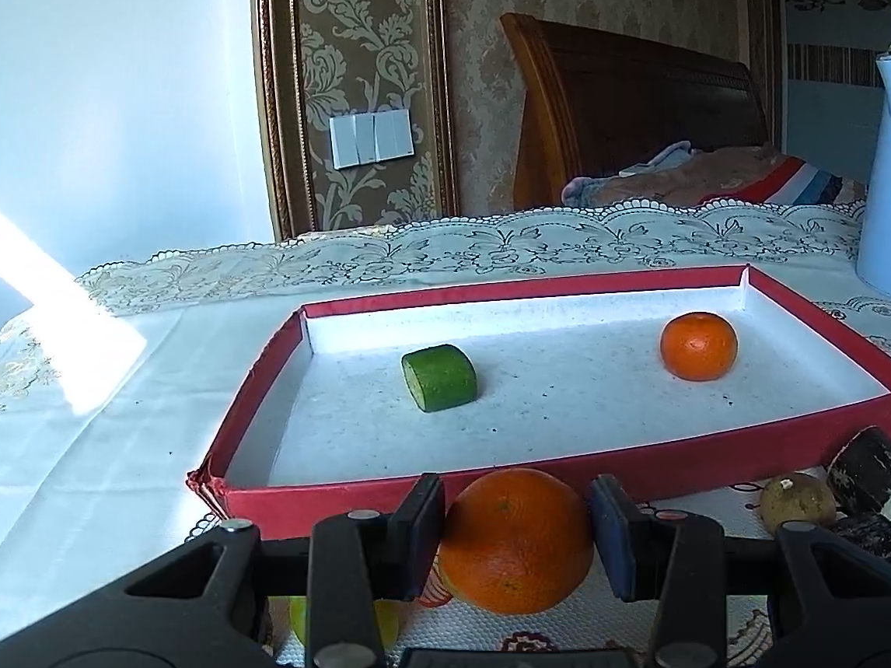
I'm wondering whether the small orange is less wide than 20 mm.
no
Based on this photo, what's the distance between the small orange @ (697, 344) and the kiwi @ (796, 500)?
125 mm
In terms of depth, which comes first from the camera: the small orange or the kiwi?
the kiwi
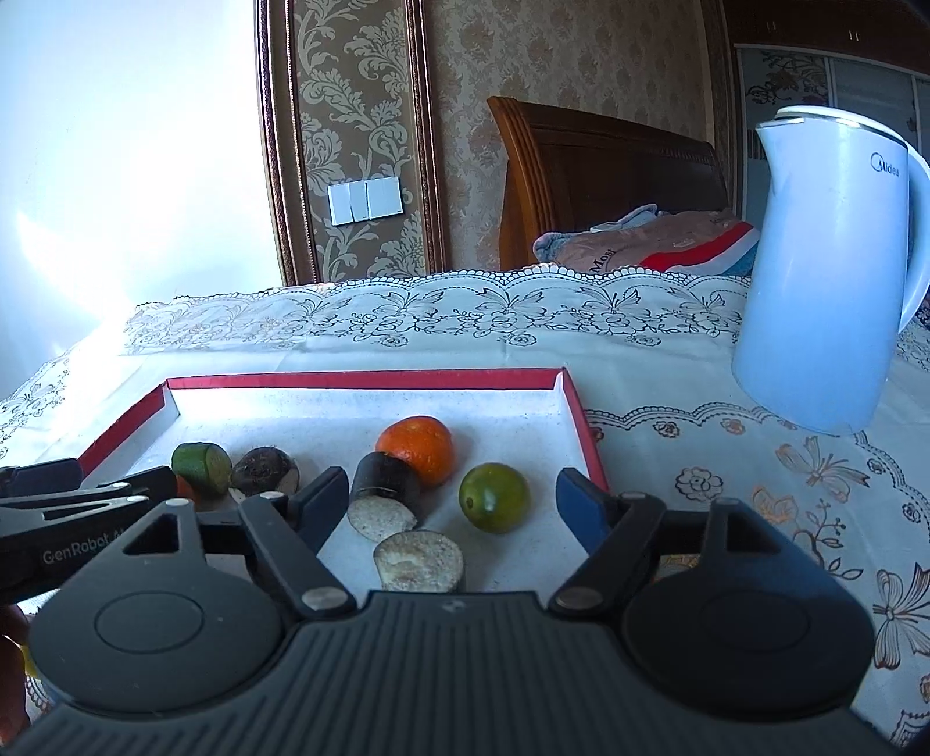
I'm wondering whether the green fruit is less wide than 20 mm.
no
